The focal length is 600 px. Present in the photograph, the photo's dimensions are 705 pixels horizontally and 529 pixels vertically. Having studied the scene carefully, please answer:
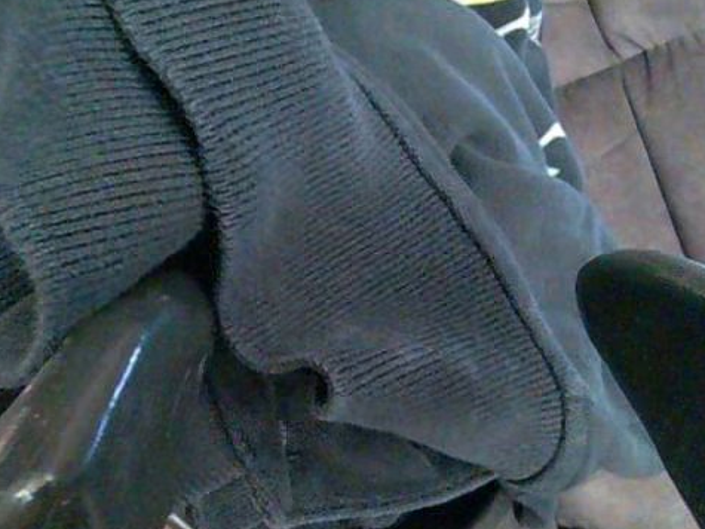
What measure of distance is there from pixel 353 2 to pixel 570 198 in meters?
0.078

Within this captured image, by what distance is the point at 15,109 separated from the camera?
0.250 ft

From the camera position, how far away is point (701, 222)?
899 mm

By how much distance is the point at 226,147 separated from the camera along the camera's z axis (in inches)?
3.30

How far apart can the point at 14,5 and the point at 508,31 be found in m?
0.171

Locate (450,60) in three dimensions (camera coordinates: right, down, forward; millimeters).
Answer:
(24, -51, 152)

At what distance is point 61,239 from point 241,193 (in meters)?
0.026

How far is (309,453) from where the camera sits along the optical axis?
117 mm

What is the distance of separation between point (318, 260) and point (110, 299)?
0.123 ft

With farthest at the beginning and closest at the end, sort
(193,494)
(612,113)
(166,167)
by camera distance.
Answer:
(612,113) > (193,494) > (166,167)

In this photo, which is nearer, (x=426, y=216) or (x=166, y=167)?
(x=166, y=167)

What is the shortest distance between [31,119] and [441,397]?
79 mm

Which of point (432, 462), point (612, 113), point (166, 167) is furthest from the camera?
point (612, 113)

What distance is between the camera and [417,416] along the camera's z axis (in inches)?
4.26

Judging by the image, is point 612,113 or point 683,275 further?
point 612,113

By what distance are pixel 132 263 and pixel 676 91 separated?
999 millimetres

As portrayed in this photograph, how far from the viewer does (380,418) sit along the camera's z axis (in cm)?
10.6

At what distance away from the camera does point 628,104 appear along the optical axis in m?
0.917

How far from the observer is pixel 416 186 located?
0.107 meters

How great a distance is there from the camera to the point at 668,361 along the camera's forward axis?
86 millimetres

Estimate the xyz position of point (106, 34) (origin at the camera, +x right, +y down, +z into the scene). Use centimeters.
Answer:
(-3.3, -3.1, 7.9)

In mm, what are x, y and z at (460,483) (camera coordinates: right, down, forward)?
(24, 48, 134)

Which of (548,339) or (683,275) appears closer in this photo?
(683,275)
